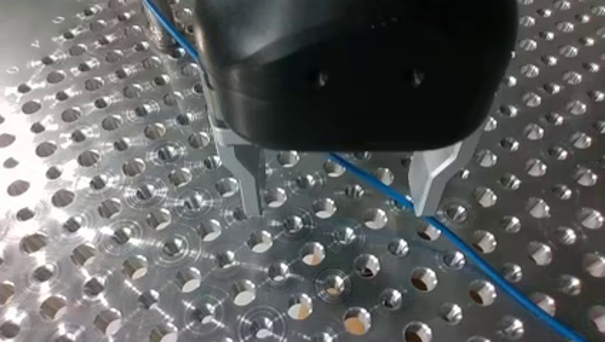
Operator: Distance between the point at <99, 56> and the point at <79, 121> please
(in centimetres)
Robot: 4.3cm
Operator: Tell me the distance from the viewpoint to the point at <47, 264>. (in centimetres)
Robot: 15.7cm
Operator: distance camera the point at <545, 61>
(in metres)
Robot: 0.221m
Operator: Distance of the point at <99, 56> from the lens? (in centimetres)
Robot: 21.8cm
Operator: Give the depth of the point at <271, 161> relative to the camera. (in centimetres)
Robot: 18.2cm
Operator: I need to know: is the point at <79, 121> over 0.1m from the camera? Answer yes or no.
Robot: Yes
